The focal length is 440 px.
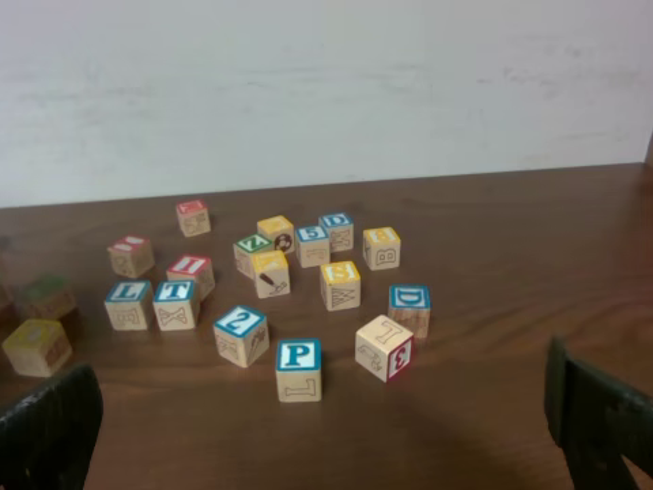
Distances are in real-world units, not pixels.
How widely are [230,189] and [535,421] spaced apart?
0.468 meters

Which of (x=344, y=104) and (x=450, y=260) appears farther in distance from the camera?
(x=344, y=104)

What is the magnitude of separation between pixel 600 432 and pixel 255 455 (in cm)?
23.2

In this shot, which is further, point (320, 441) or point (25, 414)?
point (320, 441)

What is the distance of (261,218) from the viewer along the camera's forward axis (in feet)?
1.771

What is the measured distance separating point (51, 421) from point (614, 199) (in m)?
0.642

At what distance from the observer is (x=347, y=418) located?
0.290m

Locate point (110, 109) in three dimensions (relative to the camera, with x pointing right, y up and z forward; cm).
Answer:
(-27.0, 16.9, 54.4)

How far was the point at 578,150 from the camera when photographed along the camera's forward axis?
0.652 meters

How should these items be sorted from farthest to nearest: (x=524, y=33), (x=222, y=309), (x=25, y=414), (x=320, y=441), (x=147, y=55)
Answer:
(x=524, y=33)
(x=147, y=55)
(x=222, y=309)
(x=320, y=441)
(x=25, y=414)

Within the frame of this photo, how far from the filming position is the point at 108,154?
570 mm

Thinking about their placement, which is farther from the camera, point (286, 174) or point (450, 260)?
point (286, 174)

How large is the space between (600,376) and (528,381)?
25.8 centimetres

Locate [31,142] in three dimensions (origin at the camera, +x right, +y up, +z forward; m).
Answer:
(-0.375, 0.131, 0.550)

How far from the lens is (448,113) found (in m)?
0.601

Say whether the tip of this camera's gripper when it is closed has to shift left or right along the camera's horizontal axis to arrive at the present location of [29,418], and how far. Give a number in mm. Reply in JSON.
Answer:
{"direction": "left", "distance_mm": 47}

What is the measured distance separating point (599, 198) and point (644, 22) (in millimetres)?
241

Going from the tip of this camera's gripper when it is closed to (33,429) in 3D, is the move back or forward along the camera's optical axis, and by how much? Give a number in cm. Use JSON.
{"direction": "back", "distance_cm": 2.4}

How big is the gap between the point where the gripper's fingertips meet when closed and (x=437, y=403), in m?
0.230

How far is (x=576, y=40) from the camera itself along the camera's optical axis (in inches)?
22.63

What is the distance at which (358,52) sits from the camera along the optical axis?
21.60 inches

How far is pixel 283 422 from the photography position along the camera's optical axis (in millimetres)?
289

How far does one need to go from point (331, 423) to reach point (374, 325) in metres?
0.074

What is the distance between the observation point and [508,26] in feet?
1.824

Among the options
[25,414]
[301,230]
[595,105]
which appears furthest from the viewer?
[595,105]

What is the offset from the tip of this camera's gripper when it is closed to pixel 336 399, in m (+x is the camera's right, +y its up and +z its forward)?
(0.009, -0.072, 0.209)

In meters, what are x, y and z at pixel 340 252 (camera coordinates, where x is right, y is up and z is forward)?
(0.015, -0.008, 0.462)
